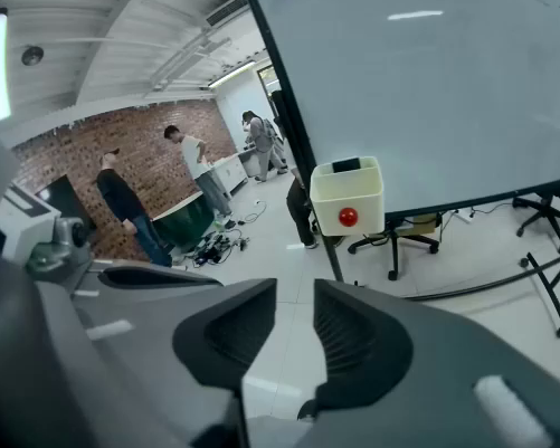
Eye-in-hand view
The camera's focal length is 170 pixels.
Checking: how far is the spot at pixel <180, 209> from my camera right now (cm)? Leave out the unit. 216.4
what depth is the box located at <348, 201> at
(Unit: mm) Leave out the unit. 242
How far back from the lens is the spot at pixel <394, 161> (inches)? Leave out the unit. 10.1
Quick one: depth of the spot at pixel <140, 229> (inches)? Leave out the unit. 65.9
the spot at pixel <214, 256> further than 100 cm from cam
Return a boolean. True
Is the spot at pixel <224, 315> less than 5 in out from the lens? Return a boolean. True
